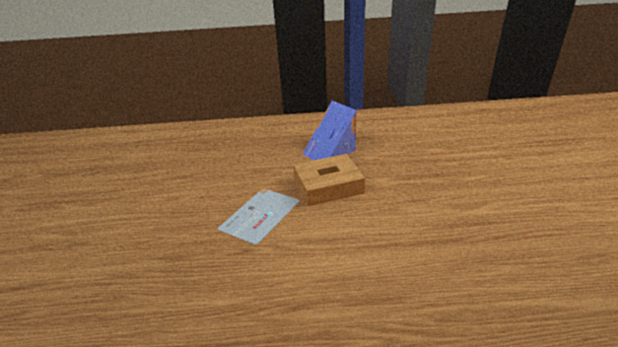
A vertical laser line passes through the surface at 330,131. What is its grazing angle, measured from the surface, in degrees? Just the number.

44

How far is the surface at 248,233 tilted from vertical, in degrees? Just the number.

90

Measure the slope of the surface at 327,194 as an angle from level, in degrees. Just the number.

90

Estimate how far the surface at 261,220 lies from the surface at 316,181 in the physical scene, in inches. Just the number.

3

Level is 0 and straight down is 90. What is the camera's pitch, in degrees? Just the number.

33

